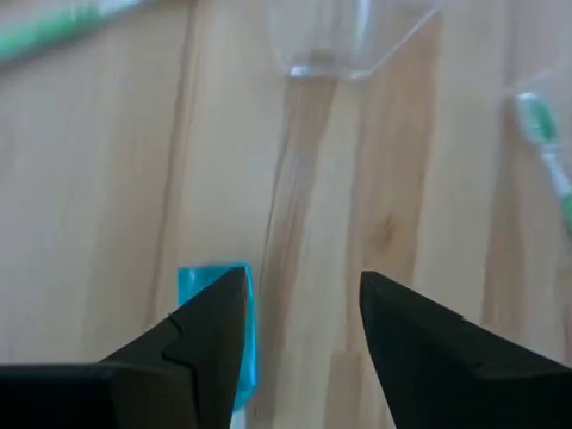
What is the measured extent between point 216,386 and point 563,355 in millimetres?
245

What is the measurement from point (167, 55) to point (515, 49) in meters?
0.201

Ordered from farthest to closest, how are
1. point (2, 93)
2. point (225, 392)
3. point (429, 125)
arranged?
point (429, 125) → point (2, 93) → point (225, 392)

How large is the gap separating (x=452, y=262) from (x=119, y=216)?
0.183 m

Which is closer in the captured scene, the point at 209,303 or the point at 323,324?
the point at 209,303

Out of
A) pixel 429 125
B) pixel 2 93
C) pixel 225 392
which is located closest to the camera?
pixel 225 392

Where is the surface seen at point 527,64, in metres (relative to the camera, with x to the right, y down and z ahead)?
(0.143, -0.089, 0.235)

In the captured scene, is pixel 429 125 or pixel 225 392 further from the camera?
pixel 429 125

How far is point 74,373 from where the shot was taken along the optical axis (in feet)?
0.113

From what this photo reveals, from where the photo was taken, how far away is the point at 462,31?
22.8 centimetres

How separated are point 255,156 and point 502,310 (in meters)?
0.167

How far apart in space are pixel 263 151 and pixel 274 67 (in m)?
0.046

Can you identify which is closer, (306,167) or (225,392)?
(225,392)

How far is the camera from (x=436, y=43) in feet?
0.737

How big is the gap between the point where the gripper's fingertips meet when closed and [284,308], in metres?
0.100

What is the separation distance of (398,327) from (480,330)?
1.6 cm

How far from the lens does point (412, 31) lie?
222mm

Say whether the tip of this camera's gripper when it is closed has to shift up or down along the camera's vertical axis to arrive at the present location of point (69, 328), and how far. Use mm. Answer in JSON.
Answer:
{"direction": "down", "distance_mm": 36}

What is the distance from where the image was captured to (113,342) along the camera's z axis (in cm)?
18.9

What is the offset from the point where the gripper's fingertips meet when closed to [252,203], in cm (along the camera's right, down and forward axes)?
(-2.3, -2.6, 9.4)

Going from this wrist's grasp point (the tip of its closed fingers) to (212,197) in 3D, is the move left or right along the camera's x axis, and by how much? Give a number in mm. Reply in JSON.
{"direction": "left", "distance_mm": 44}

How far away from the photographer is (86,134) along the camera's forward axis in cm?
18.9

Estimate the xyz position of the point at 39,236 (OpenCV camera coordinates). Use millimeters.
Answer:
(-122, 11, 184)

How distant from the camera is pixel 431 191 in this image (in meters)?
0.221

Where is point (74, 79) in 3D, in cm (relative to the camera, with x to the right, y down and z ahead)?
(-10.7, -6.8, 18.9)

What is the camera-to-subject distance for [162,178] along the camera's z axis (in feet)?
0.641

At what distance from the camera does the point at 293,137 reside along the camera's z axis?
0.208m
